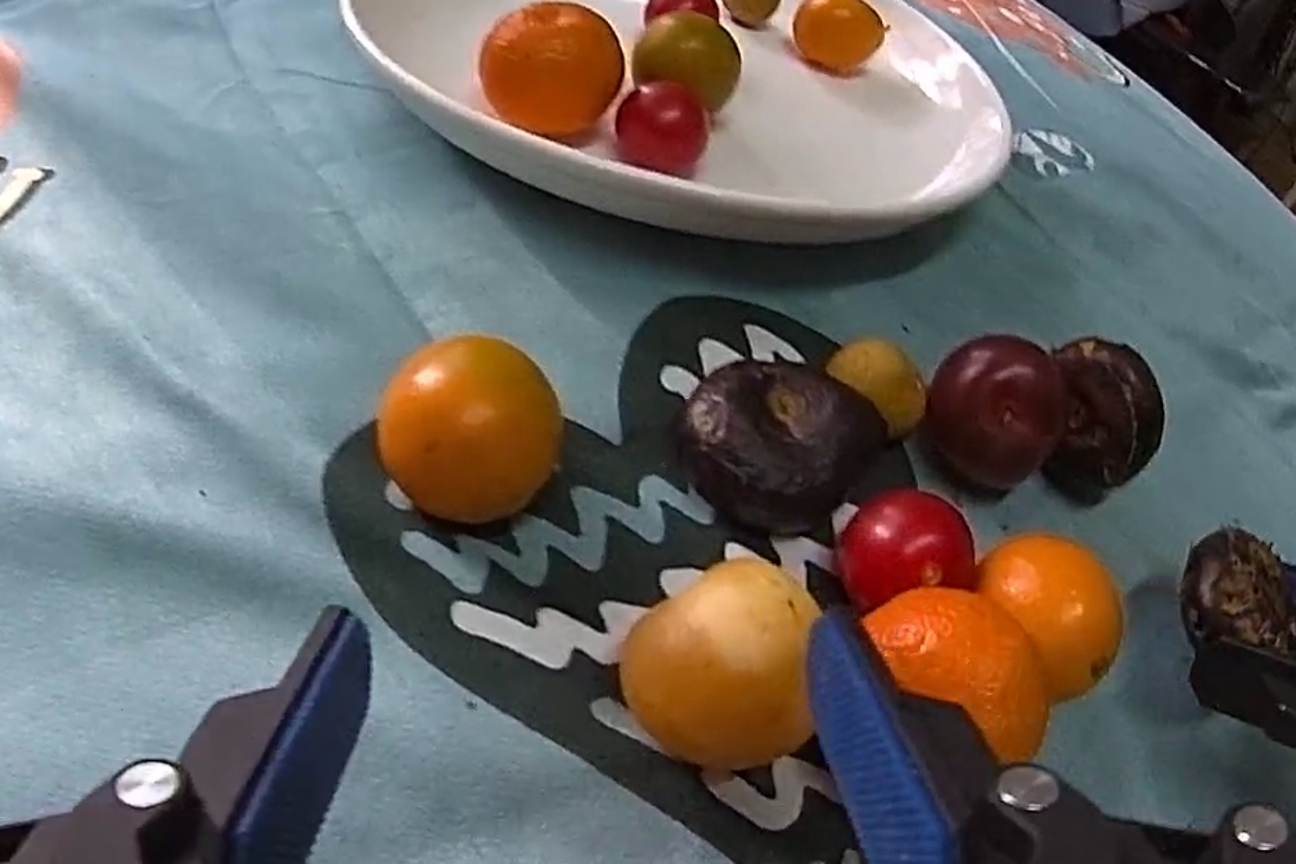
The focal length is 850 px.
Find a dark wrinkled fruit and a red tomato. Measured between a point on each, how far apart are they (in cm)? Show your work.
Dark wrinkled fruit: at (774, 442), depth ≈ 18.3 cm
Red tomato: at (904, 536), depth ≈ 16.9 cm
Offset in the image plane ≈ 3.2 cm
Depth offset = 18.3 - 16.9 = 1.4 cm
Total distance = sqrt(offset in the image plane^2 + depth offset^2) = sqrt(3.2^2 + 1.4^2) = 3.5 cm
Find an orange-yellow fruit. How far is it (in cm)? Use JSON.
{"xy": [1051, 586], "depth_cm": 15.6}
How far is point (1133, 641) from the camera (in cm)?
18.4
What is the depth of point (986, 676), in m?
0.136
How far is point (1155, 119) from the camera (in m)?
0.403
